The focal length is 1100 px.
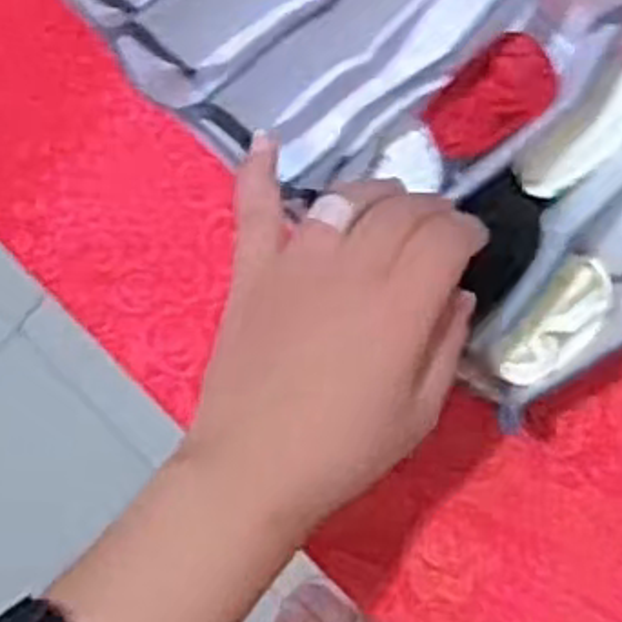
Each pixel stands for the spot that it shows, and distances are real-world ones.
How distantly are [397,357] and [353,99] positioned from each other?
8.69 inches

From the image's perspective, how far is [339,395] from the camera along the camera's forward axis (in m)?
0.384

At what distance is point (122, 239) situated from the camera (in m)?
0.608

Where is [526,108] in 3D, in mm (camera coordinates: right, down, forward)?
(102, -96, 508)

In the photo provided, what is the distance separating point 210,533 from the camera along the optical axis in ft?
1.235

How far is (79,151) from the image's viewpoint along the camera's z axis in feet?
1.996

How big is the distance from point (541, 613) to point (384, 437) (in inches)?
9.29

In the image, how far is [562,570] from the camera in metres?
0.574

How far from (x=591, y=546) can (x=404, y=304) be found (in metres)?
0.250

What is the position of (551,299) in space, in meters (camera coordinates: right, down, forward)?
(0.114, -0.006, 0.514)

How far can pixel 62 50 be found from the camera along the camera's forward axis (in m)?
0.597

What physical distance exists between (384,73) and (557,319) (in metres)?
0.158

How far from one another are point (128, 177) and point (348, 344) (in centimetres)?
25.9

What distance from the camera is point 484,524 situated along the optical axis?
1.900 feet

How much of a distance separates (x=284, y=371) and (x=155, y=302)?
231 mm

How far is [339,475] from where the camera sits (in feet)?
1.264

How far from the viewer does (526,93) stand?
1.667ft

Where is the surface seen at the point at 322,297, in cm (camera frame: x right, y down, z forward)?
(0.5, -0.5, 39.1)
